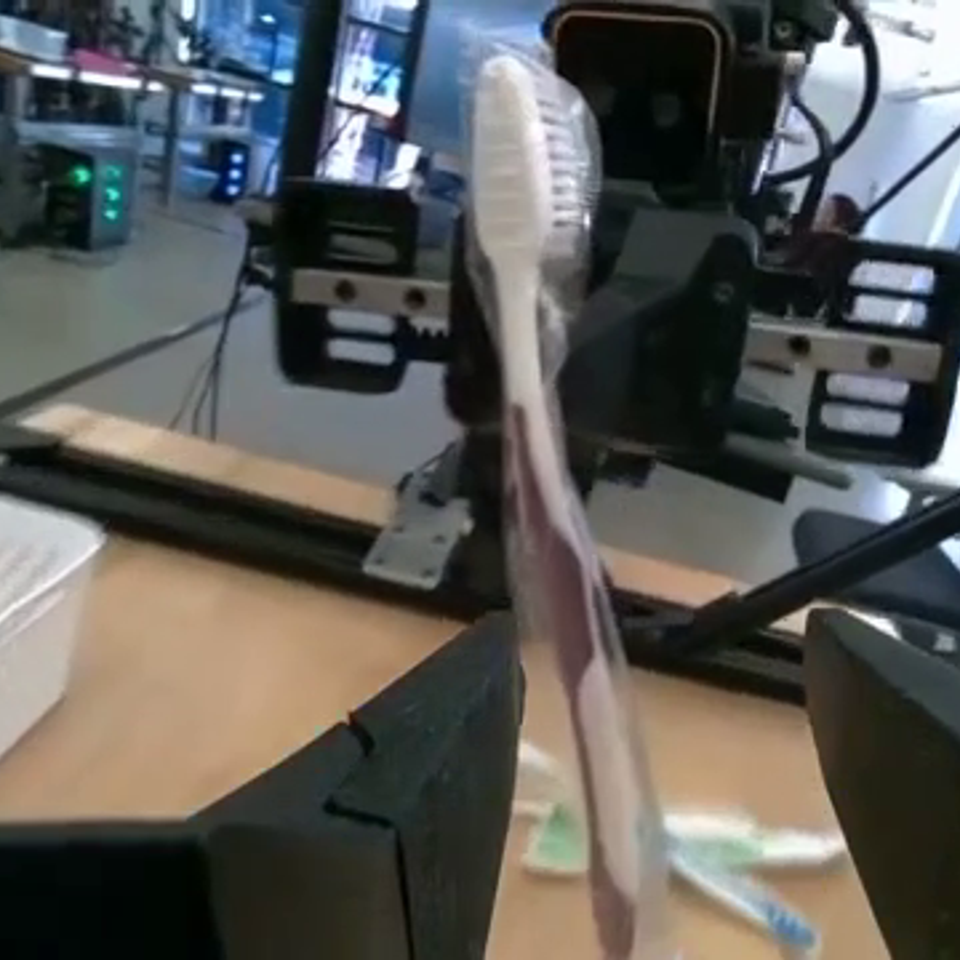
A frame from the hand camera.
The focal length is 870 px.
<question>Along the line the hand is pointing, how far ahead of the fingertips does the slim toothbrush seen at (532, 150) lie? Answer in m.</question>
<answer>0.040 m</answer>
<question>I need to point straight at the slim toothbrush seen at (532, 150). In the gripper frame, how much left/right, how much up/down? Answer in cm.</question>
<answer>1.7 cm to the left, 5.9 cm up</answer>
